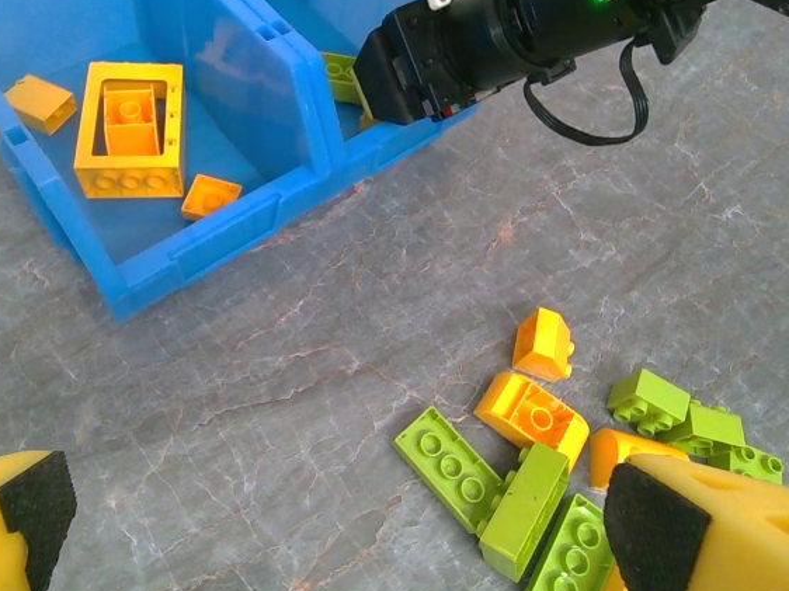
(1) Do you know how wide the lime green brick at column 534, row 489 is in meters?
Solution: 0.027 meters
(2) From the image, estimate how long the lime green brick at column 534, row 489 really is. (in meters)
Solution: 0.068 meters
